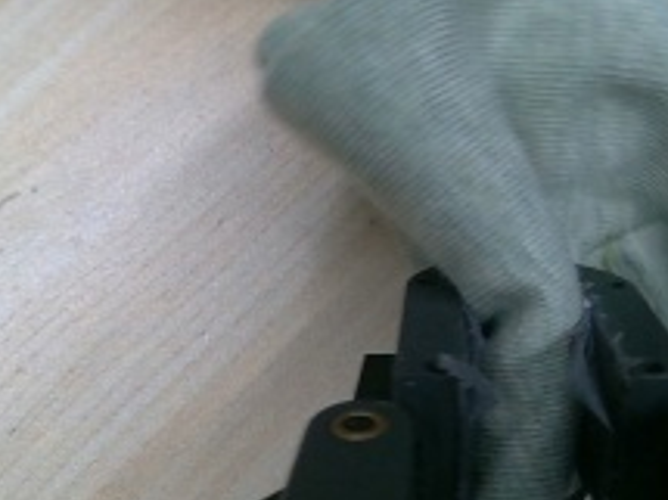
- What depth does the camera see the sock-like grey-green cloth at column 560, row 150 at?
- The estimated depth of the sock-like grey-green cloth at column 560, row 150 from the camera is 9.2 cm.
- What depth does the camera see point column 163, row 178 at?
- The estimated depth of point column 163, row 178 from the camera is 12.5 cm.
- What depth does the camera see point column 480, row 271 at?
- The estimated depth of point column 480, row 271 from the camera is 8.4 cm.
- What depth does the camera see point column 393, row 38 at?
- The estimated depth of point column 393, row 38 from the camera is 8.5 cm.
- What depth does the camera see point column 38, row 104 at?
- The estimated depth of point column 38, row 104 from the camera is 12.9 cm.
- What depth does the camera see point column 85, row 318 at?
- The estimated depth of point column 85, row 318 from the camera is 12.0 cm.
